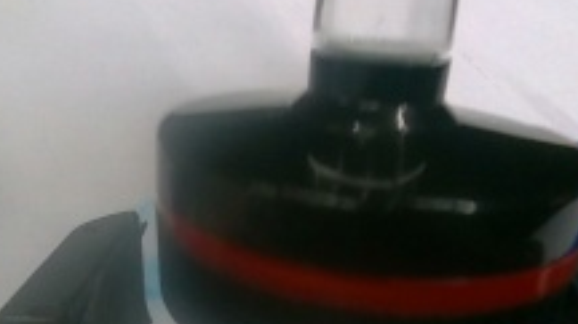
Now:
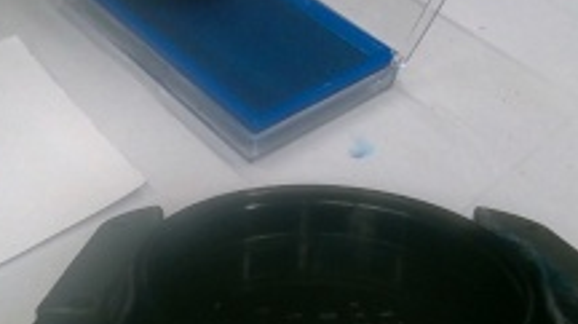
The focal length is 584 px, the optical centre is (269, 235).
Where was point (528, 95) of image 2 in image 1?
out of view
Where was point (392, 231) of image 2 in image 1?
moved
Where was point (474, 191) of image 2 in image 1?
out of view
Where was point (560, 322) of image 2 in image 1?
on the gripper
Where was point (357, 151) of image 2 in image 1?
out of view
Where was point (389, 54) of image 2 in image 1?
out of view
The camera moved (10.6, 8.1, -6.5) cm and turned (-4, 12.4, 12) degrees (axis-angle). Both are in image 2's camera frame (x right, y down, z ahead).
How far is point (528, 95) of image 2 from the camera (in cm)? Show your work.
In image 1: out of view, so can't triangulate
Depth by eye ≈ 27.3 cm
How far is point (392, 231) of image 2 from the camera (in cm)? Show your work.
In image 1: it moved, so can't triangulate
Depth by eye ≈ 11.5 cm
